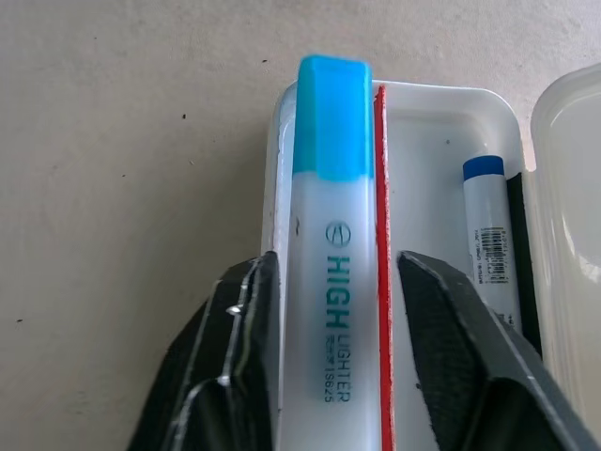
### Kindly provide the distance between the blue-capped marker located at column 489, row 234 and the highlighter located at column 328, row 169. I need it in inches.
Around 2.5in

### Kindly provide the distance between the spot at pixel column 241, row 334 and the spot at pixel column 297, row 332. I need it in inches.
Around 1.4in

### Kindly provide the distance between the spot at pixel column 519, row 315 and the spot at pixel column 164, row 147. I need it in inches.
Around 5.4in

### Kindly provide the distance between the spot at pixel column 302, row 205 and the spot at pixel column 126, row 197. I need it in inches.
Around 2.8in

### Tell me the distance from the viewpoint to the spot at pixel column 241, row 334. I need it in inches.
Around 2.5in

